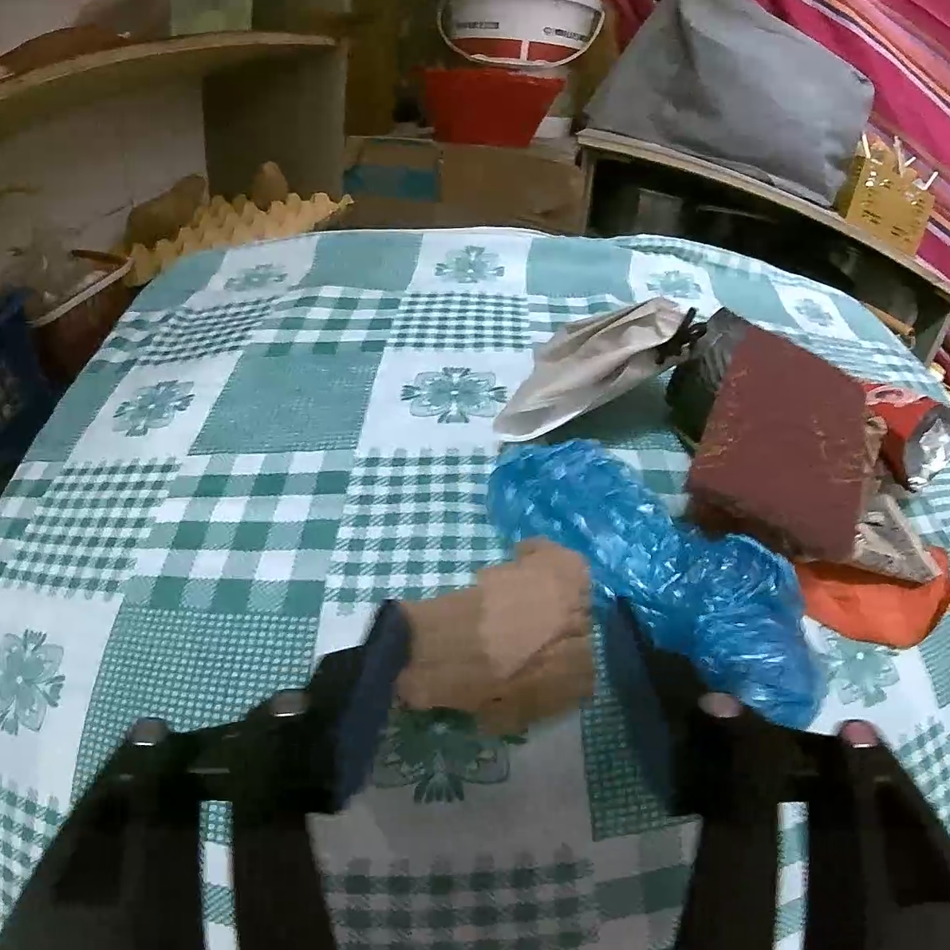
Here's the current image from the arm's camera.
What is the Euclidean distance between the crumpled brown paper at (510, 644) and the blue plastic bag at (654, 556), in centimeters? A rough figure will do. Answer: roughly 5 cm
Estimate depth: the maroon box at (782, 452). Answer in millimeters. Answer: roughly 144 mm
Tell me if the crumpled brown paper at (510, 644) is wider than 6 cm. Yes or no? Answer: no
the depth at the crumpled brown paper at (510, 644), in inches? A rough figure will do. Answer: roughly 4 in
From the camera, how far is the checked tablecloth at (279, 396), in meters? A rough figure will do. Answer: roughly 0.21 m
